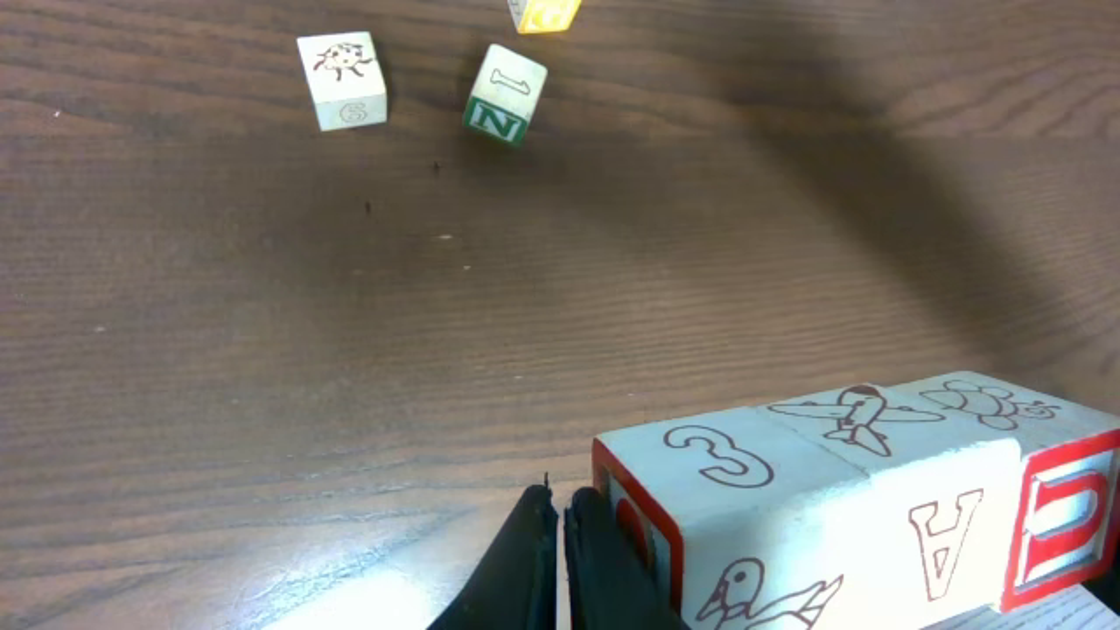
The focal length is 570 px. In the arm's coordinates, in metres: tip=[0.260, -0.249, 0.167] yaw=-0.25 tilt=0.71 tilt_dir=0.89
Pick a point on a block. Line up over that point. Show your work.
Block: at (340, 55)
Spot straight below the gripper: (432, 456)
Offset right in the picture: about -0.052 m
Offset up in the picture: about 0.170 m
Picture right, in the arm's axes = (cos(yaw), sin(yaw)) = (cos(-0.25), sin(-0.25)) = (0.969, -0.247)
Picture up, in the arm's axes = (-sin(yaw), cos(yaw)) = (0.247, 0.969)
Move = offset right * picture right + offset up * picture up = -0.052 * (0.969, -0.247) + 0.170 * (0.247, 0.969) = (-0.008, 0.178) m
Goal = tip + move = (0.260, -0.249) + (-0.008, 0.178) = (0.252, -0.071) m
Distance to move = sqrt((-0.008)^2 + 0.178^2) = 0.178 m
Lined up to begin with (within 0.02 m)? 0.178 >= 0.02, so no
